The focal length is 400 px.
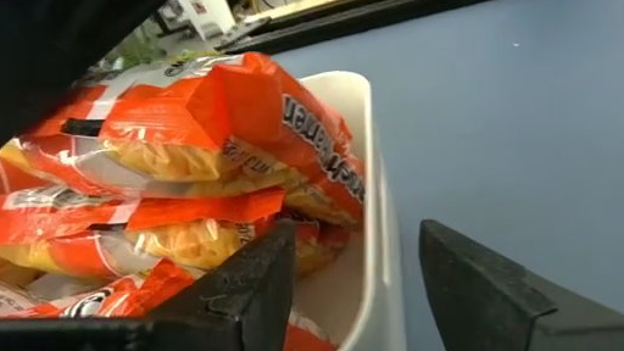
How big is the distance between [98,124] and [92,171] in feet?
0.050

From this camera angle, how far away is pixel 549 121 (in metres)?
0.211

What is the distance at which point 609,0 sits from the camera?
27.6 cm

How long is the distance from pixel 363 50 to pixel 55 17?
0.940ft

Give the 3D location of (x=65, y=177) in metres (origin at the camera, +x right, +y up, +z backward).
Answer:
(-0.077, -0.001, -0.125)

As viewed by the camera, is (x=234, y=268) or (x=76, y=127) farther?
(x=76, y=127)

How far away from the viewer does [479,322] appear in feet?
0.242

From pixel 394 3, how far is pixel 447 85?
0.493ft

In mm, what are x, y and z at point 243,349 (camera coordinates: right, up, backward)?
(-11, -27, -61)

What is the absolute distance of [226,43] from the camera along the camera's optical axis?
46.6 centimetres

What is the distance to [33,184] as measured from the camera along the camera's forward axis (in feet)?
0.492

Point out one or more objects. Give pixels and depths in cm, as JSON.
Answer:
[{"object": "top orange packet", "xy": [210, 128], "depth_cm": 10.2}]

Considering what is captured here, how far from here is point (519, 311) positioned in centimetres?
6.1

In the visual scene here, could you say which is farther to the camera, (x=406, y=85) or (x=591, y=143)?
(x=406, y=85)

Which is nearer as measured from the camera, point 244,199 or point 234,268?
point 234,268

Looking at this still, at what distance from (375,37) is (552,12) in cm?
14.5

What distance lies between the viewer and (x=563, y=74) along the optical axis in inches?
9.24

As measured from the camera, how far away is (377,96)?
0.951ft
